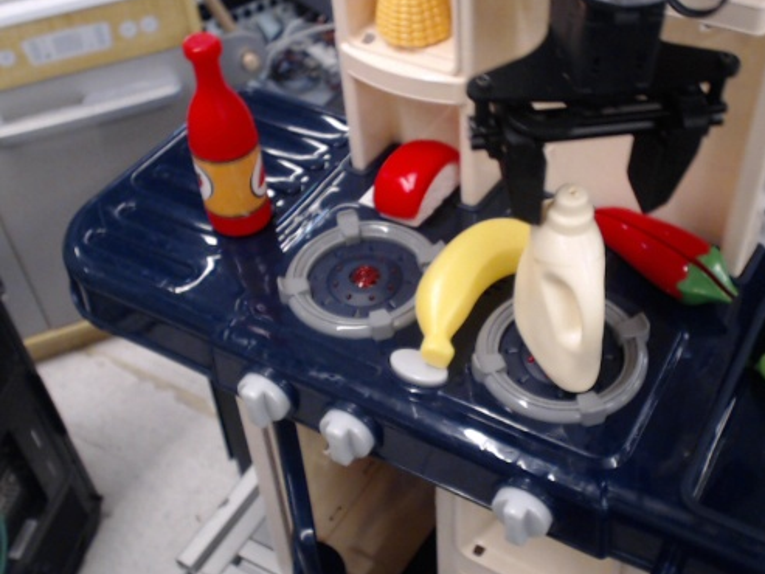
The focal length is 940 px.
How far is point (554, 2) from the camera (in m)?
0.352
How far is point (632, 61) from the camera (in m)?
0.333
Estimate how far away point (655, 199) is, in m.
0.391
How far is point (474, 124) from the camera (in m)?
0.355
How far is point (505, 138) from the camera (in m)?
0.355
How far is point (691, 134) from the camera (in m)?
0.363
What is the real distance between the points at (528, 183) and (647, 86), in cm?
5.8
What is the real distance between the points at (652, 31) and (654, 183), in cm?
7.6
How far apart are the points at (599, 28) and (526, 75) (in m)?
0.037
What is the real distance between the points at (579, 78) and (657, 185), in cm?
6.8
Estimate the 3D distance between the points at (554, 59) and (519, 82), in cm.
2.0
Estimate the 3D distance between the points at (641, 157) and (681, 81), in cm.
5.3
